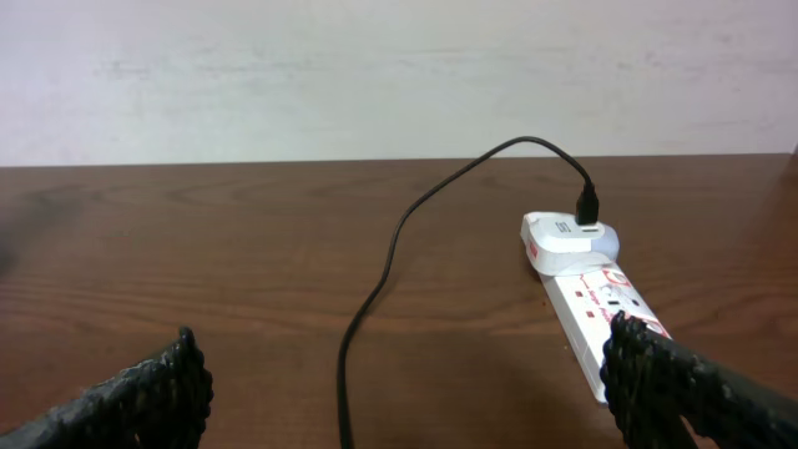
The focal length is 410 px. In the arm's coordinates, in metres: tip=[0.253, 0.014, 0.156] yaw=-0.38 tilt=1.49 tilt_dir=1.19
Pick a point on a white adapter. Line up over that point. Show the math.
White adapter: pixel (571, 250)
Going straight down, the gripper lands: below the image
Gap right in the image ≈ 0.137 m
Gap up in the image ≈ 0.207 m
Image right, in the arm's axes = (cos(yaw), sin(yaw)) = (cos(-0.38), sin(-0.38)) = (0.929, -0.371)
Image up, in the arm's axes = (-sin(yaw), cos(yaw)) = (0.371, 0.929)
Move = gap right × image right + gap up × image up = 0.137 × (0.929, -0.371) + 0.207 × (0.371, 0.929) = (0.204, 0.141) m
Goal = tip + move = (0.253, 0.014) + (0.204, 0.141) = (0.457, 0.155) m
Length of the move = √(0.204² + 0.141²) = 0.248 m
Lined up before the move (within 0.02 m)? 0.248 ≥ 0.02, so no
